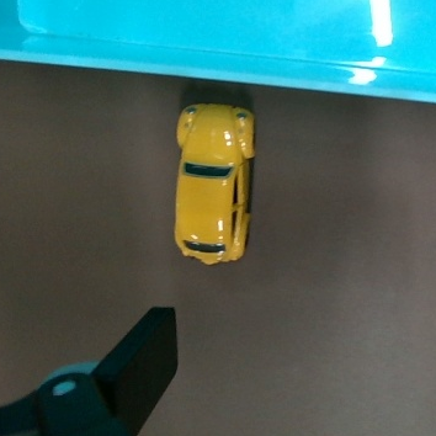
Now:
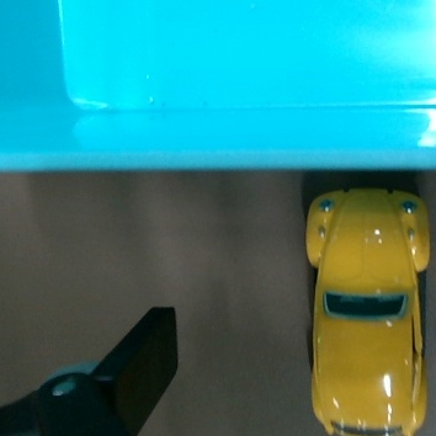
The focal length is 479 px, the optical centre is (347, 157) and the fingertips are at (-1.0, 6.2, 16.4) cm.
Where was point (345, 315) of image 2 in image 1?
[195, 175]
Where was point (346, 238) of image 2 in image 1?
[201, 130]
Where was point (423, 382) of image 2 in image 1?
[243, 224]
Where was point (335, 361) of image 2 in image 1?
[188, 202]
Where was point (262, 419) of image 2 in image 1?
[144, 249]
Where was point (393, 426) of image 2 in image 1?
[220, 246]
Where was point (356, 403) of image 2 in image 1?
[199, 229]
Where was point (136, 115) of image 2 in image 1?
[68, 40]
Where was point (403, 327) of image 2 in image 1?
[228, 184]
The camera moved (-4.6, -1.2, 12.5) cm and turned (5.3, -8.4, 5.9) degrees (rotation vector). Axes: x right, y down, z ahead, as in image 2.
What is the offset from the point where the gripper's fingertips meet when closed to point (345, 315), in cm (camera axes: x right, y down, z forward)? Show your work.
In image 1: (195, 175)
Lens distortion: small
Corrected for the turn = (195, 175) rotated by (-5.3, 8.4, -5.9) degrees = (273, 230)
Disparity in y = 230 − 315 = -85 px
Pixels from centre = 230 − 157 = 73 px
Depth = (focal length × move down − pixels from centre × move ahead) / disparity = (479 × (-1.2) − 73 × 12.5) / (-85) = (-574.8 − 912.5) / (-85) = -1487.3 / (-85) = 17.5 cm
Right of the camera = (x − centre x) × depth / focal length = (345 − 347) × 17.5 / 479 = -0.1 cm
Down from the camera = (y − centre y) × depth / focal length = (315 − 157) × 17.5 / 479 = 5.8 cm
Offset = (right, down, depth) − fingertips = (-0.1, 5.8, 17.5) − (-1.0, 6.2, 16.4) = (0.9, -0.4, 1.1) cm
Would closing now pinch that exact spot? maybe
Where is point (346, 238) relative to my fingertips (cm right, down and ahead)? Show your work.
In image 1: (201, 130)
Lens distortion: small
Corrected for the turn = (201, 130) rotated by (-5.3, 8.4, -5.9) degrees = (275, 186)
Disparity in x = 275 − 346 = -71 px
Pixels from centre = 275 − 347 = -72 px
Depth = (focal length × move right − pixels from centre × move ahead) / disparity = (479 × (-4.6) − (-72) × 12.5) / (-71) = (-2203.4 − (-900)) / (-71) = -1303.4 / (-71) = 18.4 cm
Right of the camera = (x − centre x) × depth / focal length = (346 − 347) × 18.4 / 479 = 0.0 cm
Down from the camera = (y − centre y) × depth / focal length = (238 − 157) × 18.4 / 479 = 3.1 cm
Offset = (right, down, depth) − fingertips = (0.0, 3.1, 18.4) − (-1.0, 6.2, 16.4) = (1.0, -3.1, 2.0) cm
Would closing now pinch that exact spot? no
